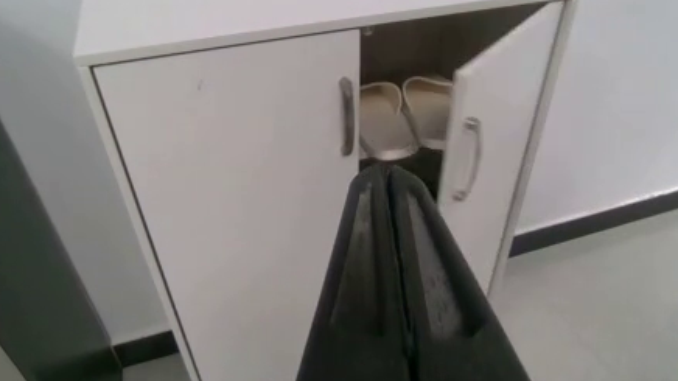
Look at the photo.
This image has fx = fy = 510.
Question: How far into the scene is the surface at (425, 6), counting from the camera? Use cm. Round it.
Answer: 48

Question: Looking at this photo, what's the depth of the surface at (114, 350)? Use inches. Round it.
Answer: 38

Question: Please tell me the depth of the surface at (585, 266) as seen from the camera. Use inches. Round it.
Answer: 47

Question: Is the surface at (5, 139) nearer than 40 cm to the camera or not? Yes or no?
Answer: no

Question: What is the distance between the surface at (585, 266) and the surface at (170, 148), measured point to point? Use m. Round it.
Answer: 1.03

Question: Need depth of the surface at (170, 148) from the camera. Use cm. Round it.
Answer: 48

